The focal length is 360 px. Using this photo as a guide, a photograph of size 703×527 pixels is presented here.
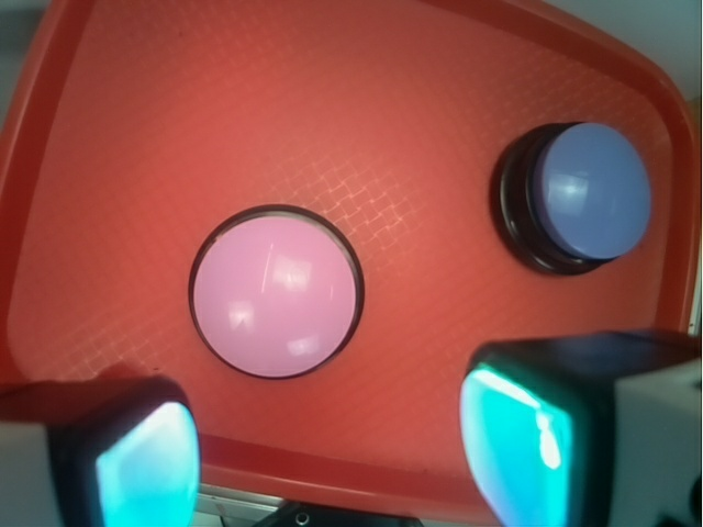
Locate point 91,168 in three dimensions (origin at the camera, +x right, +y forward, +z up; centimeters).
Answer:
(-12.7, 18.3, 5.3)

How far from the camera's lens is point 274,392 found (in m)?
0.192

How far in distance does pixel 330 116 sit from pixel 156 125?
92 millimetres

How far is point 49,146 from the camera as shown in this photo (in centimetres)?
18.0

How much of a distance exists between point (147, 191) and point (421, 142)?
5.91 inches

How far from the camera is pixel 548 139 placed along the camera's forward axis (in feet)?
0.591

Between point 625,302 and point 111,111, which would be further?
point 625,302

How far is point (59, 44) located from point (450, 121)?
218 mm

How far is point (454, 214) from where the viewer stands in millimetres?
203

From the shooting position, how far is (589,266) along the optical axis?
0.190m

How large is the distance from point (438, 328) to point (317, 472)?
0.101m

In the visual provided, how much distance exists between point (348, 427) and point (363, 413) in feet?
0.036

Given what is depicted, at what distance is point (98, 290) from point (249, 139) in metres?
0.112

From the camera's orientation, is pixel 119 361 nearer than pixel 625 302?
Yes

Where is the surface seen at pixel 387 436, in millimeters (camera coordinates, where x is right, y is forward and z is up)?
(30, 199, -93)

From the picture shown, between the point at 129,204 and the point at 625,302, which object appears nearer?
the point at 129,204

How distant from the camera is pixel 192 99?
188 mm

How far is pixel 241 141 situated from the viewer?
0.626 ft

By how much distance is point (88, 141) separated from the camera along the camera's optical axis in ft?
0.598

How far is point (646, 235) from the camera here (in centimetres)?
22.0

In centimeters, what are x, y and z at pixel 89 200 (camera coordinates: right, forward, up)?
(-12.8, 18.2, 3.6)
